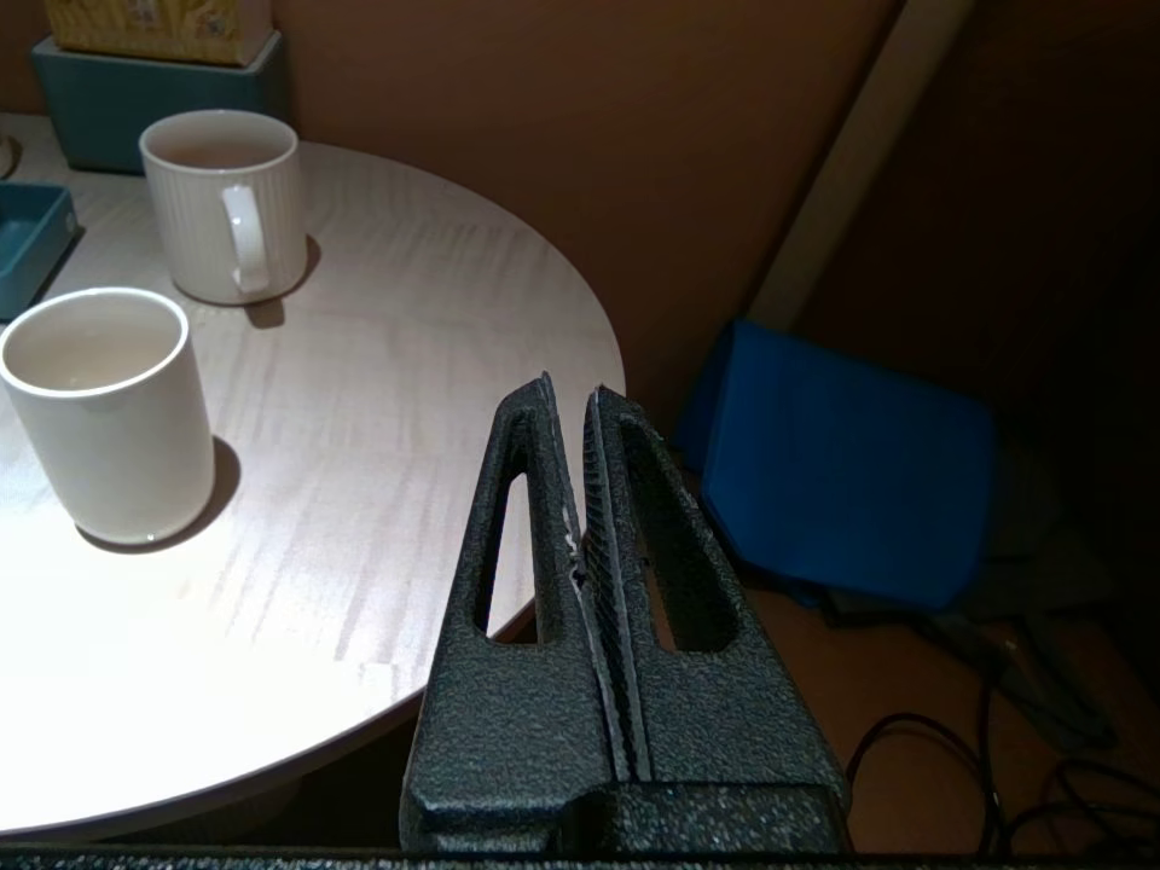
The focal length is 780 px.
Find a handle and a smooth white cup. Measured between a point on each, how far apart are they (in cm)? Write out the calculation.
Handle: at (254, 276), depth ≈ 47.5 cm
Smooth white cup: at (93, 354), depth ≈ 35.3 cm
Difference in the image plane ≈ 6.9 cm
Depth difference = 47.5 - 35.3 = 12.2 cm
Total distance = sqrt(difference in the image plane^2 + depth difference^2) = sqrt(6.9^2 + 12.2^2) = 14.0 cm
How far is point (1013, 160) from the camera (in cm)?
68.0
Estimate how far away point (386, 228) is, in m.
0.614
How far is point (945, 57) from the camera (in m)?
0.655
